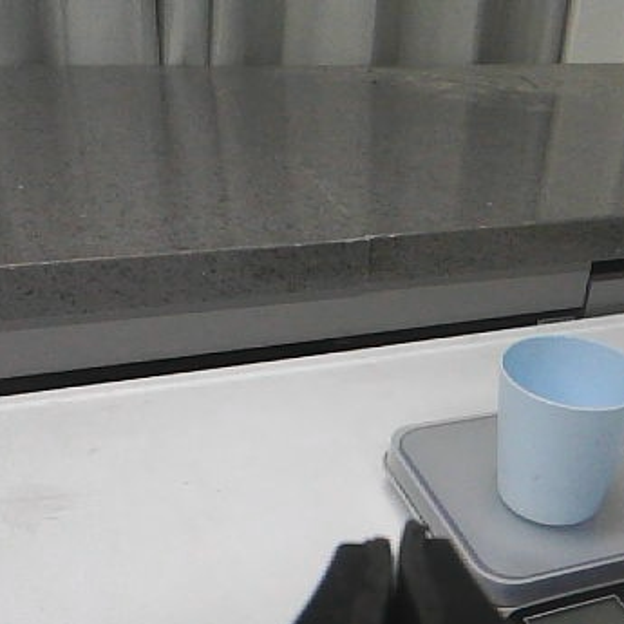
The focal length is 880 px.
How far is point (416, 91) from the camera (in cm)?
109.0
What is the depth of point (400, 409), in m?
0.631
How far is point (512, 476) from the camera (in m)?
0.475
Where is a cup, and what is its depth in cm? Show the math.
Position in the image: (568, 389)
Opposite edges: (552, 523), (578, 339)
Size in the image = sqrt((578 - 552)^2 + (523 - 339)^2) = 186 px
Actual size ≈ 10.1 cm
Depth = focal length * actual size / size in the image = 880 * 10.1 / 186 = 47.8 cm
